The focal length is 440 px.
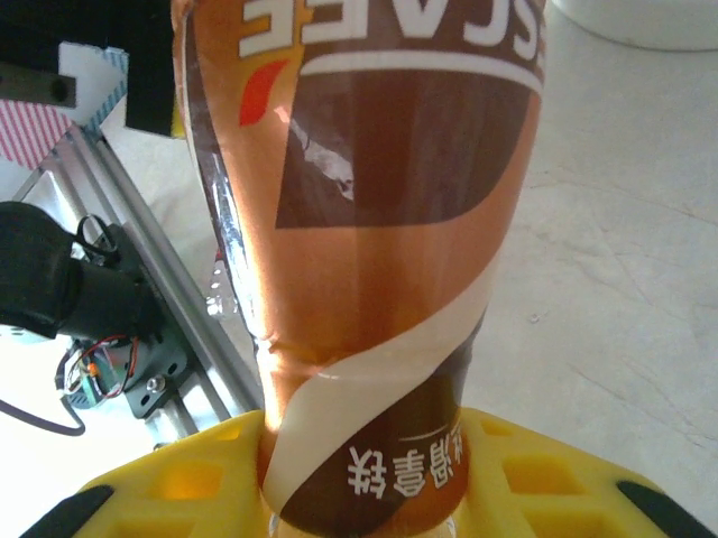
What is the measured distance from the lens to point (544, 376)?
233 mm

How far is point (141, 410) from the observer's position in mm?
347

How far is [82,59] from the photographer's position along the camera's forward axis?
52.3 cm

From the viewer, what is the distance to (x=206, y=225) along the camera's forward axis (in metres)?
0.387

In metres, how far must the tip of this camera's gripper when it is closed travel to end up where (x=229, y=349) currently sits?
0.263

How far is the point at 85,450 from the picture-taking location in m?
0.376

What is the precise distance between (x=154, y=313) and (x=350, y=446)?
0.353m

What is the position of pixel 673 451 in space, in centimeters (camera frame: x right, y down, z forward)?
(14.6, 8.3, 20.0)

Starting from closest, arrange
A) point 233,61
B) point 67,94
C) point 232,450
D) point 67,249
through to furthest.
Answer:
point 233,61, point 232,450, point 67,94, point 67,249

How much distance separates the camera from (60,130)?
556mm

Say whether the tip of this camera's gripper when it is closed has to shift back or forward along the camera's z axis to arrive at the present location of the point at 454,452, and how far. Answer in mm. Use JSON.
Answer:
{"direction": "back", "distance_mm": 22}

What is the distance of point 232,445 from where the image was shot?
7.5 centimetres

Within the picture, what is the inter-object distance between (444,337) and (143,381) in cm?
35.6

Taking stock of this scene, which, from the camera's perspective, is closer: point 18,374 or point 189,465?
point 189,465

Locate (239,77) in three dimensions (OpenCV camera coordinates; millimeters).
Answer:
(-13, -22, 51)

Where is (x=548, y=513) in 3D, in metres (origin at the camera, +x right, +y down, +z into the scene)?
(0.025, 0.032, 0.057)

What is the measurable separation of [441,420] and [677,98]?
271 mm

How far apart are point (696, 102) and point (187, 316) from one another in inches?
14.56

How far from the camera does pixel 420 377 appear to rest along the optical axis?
6.0 centimetres

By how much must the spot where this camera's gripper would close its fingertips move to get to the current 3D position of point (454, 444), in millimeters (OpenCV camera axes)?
(15, -7, -22)

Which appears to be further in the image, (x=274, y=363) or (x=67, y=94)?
(x=67, y=94)

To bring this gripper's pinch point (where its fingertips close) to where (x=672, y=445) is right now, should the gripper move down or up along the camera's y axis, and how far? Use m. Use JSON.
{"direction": "down", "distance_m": 0.045}

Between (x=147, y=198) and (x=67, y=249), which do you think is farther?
(x=147, y=198)

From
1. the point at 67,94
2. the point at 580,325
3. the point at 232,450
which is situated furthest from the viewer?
the point at 580,325

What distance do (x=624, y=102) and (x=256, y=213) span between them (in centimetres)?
27.8

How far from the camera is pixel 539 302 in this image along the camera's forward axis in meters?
0.245
